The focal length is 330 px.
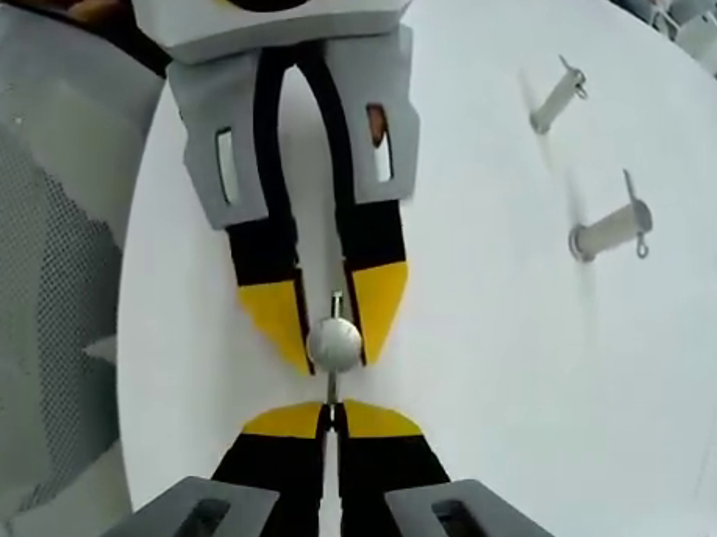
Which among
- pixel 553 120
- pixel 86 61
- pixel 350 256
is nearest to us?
pixel 350 256

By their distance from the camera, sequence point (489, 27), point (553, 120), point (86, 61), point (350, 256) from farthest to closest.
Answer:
point (489, 27), point (553, 120), point (86, 61), point (350, 256)

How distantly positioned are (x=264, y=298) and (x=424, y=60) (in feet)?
0.72

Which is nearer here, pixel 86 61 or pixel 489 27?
pixel 86 61

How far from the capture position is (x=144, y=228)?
182 mm

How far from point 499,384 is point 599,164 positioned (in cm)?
19.4

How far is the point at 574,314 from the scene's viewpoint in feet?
0.61

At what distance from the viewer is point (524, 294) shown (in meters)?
0.19

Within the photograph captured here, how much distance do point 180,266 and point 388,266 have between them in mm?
129

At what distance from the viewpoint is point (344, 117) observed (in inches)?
4.02

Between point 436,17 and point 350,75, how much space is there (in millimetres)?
231

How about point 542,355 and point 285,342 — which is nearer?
point 285,342

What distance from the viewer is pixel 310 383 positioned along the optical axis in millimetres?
170

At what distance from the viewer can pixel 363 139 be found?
106 mm

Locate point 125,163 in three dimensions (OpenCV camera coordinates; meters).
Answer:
(-0.182, -0.083, 0.205)

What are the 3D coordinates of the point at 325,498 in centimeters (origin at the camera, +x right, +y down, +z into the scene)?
(-1.5, 13.0, 15.4)

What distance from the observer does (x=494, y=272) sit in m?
0.19

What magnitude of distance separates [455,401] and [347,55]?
0.570ft

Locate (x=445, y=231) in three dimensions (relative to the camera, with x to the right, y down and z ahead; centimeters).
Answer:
(5.2, -2.1, 19.1)

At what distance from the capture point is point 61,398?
14.2cm

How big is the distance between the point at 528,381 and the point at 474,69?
23.1cm

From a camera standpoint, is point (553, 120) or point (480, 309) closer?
point (480, 309)

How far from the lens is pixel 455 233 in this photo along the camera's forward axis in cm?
19.1
